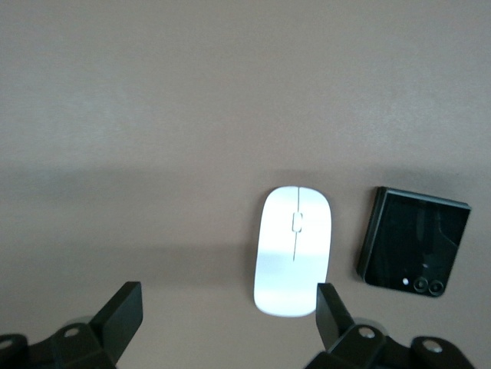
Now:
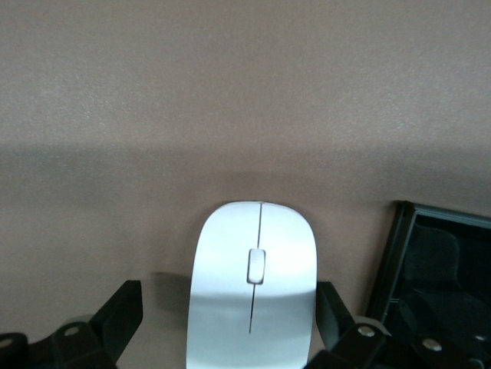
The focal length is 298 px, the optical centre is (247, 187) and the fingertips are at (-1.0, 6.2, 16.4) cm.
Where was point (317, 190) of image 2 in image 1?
[330, 180]
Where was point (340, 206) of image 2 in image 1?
[343, 190]
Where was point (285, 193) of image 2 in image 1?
[310, 182]
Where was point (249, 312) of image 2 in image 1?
[293, 249]
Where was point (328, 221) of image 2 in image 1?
[336, 199]
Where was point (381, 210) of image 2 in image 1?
[367, 192]
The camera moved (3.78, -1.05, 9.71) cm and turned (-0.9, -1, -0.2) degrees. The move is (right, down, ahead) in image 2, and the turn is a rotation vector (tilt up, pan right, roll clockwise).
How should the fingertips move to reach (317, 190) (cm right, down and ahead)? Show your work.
Same point in image 1: (330, 180)
Lens distortion: small
With the camera's turn undone = (330, 180) rotated by (0.9, 1, 0.2) degrees = (336, 176)
Parallax in x = 336 - 317 = 19 px
Pixels from centre = 336 - 247 = 89 px
Depth = (focal length · move right - pixels from centre · move ahead) / parallax = (298 · 3.78 - 89 · 9.71) / 19 = (1126.44 - 864.19) / 19 = 262.25 / 19 = 13.8 cm
Right of the camera = (x - centre x) · depth / focal length = (317 - 247) · 13.8 / 298 = 3.2 cm
Down from the camera = (y - centre y) · depth / focal length = (190 - 187) · 13.8 / 298 = 0.1 cm
Offset = (right, down, depth) - fingertips = (3.2, 0.1, 13.8) - (-1.0, 6.2, 16.4) = (4.2, -6.1, -2.6) cm
Is that point where the fingertips would close? no
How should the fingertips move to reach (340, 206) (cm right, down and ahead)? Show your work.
Same point in image 1: (343, 190)
Lens distortion: small
With the camera's turn undone = (343, 190) rotated by (0.9, 1, 0.2) degrees = (349, 186)
Parallax in y = 186 - 206 = -20 px
Pixels from centre = 186 - 187 = -1 px
Depth = (focal length · move down - pixels from centre · move ahead) / parallax = (298 · (-1.05) - (-1) · 9.71) / (-20) = (-312.9 - (-9.71)) / (-20) = -303.19 / (-20) = 15.2 cm
Right of the camera = (x - centre x) · depth / focal length = (340 - 247) · 15.2 / 298 = 4.7 cm
Down from the camera = (y - centre y) · depth / focal length = (206 - 187) · 15.2 / 298 = 1.0 cm
Offset = (right, down, depth) - fingertips = (4.7, 1.0, 15.2) - (-1.0, 6.2, 16.4) = (5.7, -5.2, -1.2) cm
Is that point where the fingertips would close? no
